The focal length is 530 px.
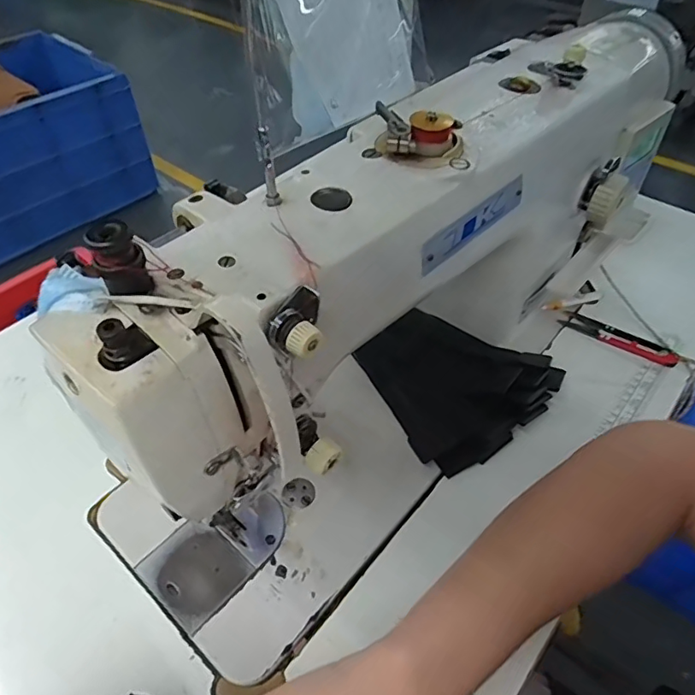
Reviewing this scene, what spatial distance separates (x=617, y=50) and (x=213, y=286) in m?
0.423

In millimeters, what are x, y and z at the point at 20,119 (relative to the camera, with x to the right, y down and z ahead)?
(-1072, -748, 1735)

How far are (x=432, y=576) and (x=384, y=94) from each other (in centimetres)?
60.1

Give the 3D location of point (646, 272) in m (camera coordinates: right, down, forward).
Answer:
(0.355, -0.089, 0.624)

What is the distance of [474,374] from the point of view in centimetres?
44.0

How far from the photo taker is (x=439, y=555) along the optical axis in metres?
0.370

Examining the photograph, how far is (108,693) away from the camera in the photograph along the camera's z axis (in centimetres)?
31.1

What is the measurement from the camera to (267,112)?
61.1 cm

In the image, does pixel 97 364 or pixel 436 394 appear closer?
pixel 97 364

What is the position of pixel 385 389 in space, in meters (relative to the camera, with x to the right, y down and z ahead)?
(0.033, 0.036, 0.457)

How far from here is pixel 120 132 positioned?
198.2 cm

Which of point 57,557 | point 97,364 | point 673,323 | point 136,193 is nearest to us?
point 97,364

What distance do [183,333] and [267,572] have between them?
0.219m

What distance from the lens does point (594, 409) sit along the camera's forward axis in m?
0.451

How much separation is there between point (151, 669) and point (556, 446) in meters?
0.325

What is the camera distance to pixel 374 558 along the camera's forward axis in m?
0.367

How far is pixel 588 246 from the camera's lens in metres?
0.508

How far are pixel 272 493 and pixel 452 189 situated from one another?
0.825 feet

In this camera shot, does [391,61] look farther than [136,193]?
No

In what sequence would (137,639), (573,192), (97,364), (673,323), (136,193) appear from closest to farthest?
(97,364)
(137,639)
(573,192)
(673,323)
(136,193)

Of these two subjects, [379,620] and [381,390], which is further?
[381,390]

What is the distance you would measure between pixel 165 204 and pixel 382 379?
2.107 metres

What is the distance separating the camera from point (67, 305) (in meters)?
0.222
